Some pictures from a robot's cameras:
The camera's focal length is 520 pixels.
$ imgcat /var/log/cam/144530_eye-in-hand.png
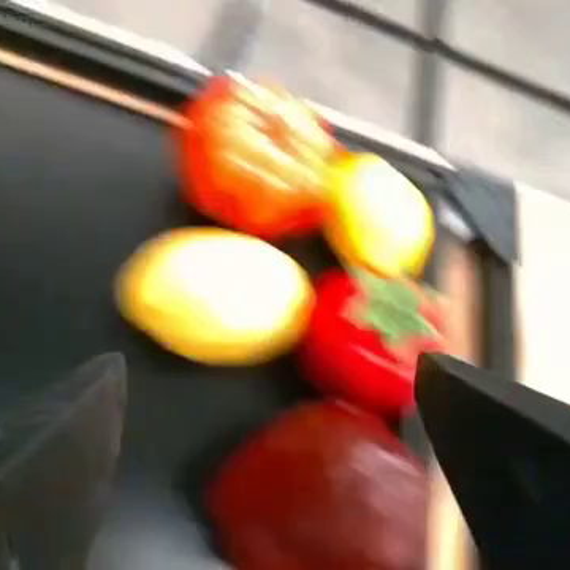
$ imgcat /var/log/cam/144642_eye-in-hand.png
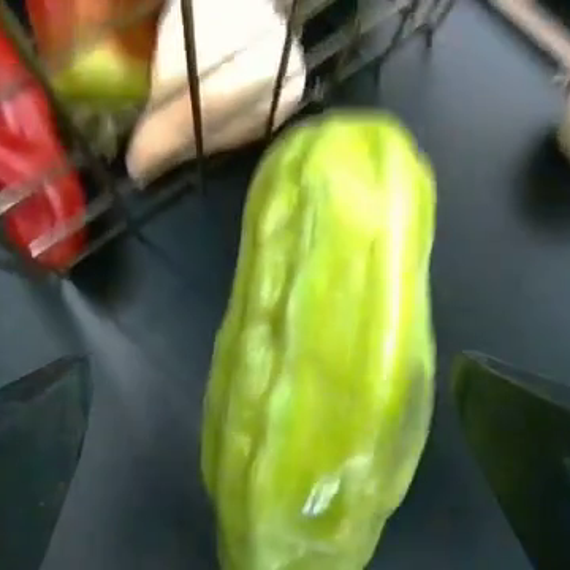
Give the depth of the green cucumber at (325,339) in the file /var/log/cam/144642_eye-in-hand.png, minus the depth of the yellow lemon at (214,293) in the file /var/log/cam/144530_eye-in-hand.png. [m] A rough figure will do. -0.12 m.
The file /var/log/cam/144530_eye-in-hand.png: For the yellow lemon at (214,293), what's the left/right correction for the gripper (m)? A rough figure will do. Left by 0.02 m.
